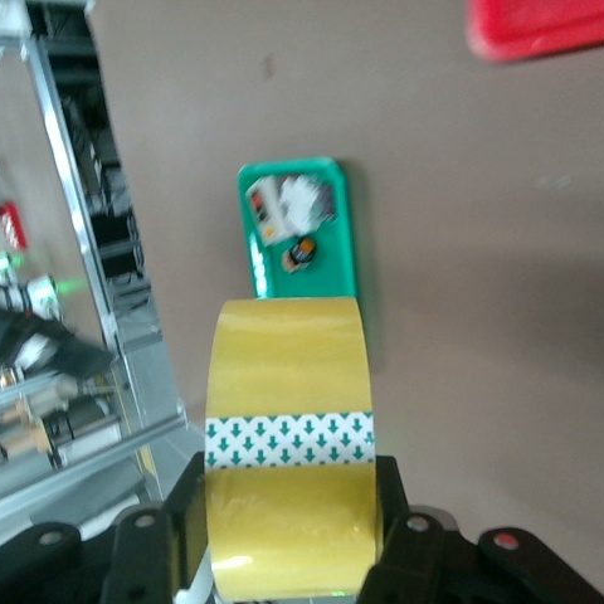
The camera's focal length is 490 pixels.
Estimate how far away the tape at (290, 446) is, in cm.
14.0
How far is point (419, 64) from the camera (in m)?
0.561
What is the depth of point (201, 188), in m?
1.025
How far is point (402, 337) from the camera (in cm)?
71.8
